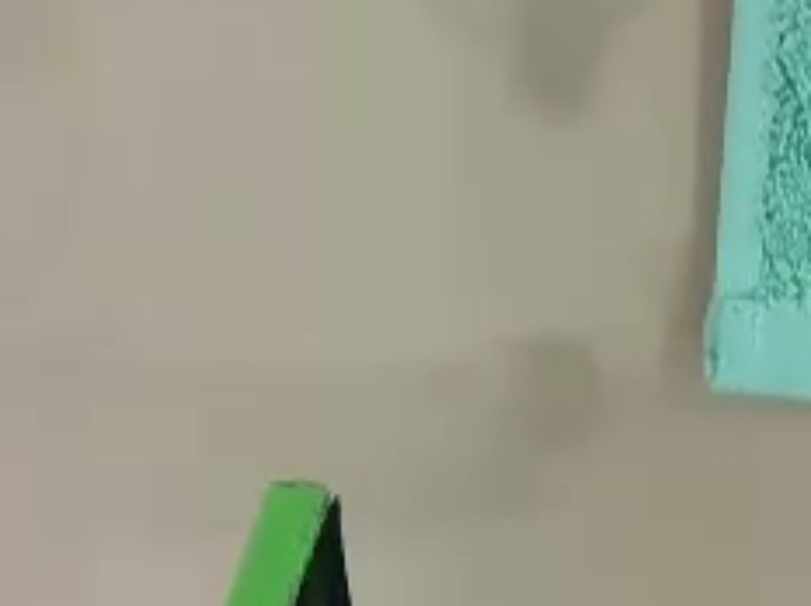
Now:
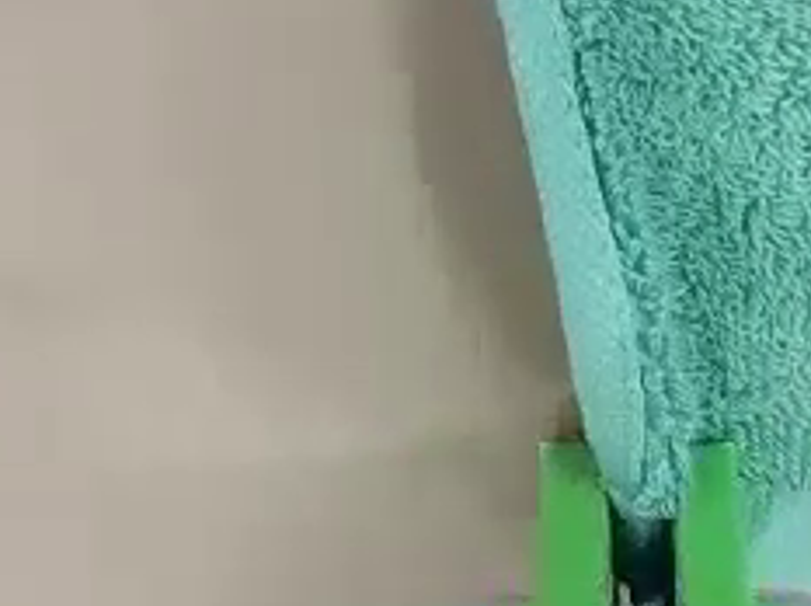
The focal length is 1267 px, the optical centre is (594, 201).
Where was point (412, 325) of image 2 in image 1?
[689, 198]
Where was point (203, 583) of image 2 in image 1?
[498, 428]
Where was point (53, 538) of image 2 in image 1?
[369, 399]
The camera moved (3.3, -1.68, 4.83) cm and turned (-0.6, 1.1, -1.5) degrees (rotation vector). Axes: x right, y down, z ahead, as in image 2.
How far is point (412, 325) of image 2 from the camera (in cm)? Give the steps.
Same point in image 1: (689, 198)
Lens distortion: small
Without the rotation = (689, 198) rotated by (0.6, -1.1, 1.5) degrees = (665, 187)
Parallax in x = 665 - 412 = 253 px
Pixels from centre = 665 - 594 = 71 px
Depth = (focal length * move right - pixels from centre * move ahead) / parallax = (1267 * 3.3 - 71 * 4.83) / 253 = (4181.1 - 342.93) / 253 = 3838.17 / 253 = 15.2 cm
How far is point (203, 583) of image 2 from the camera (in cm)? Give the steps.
Same point in image 1: (498, 428)
Lens distortion: too large to triangulate
Depth by eye ≈ 16.5 cm
